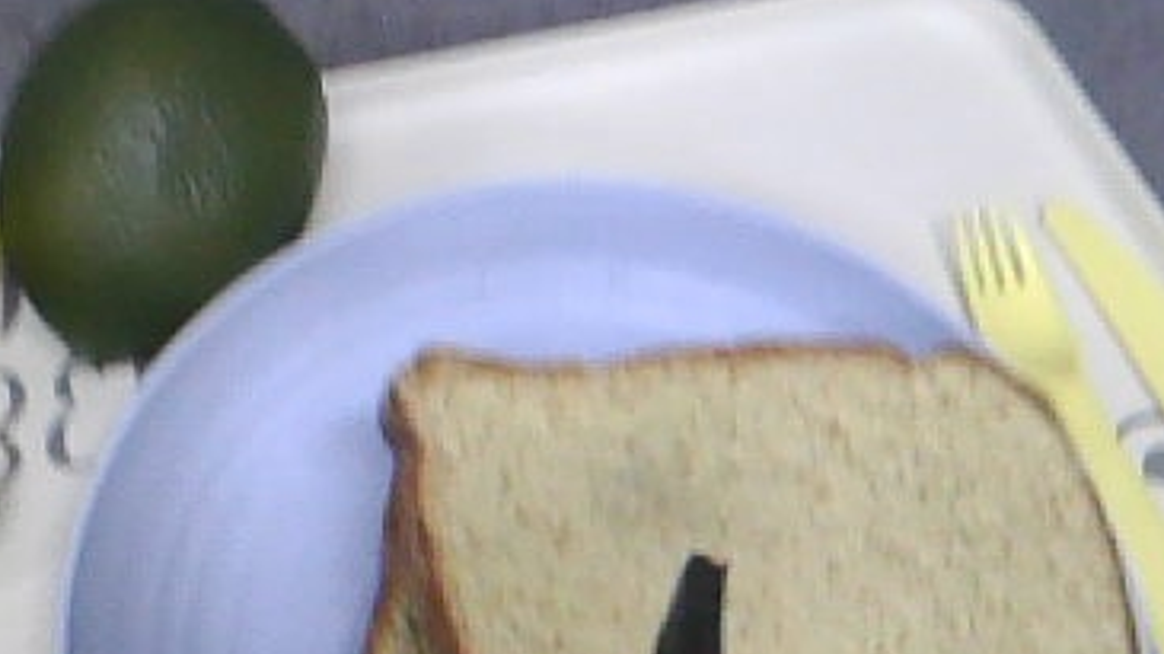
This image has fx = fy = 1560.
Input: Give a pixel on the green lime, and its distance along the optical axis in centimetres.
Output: x=157, y=167, 31.3 cm
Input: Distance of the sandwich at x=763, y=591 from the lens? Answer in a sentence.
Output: The sandwich at x=763, y=591 sits 29.2 cm from the camera.
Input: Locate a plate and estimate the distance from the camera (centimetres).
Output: x=231, y=601, 33.4 cm
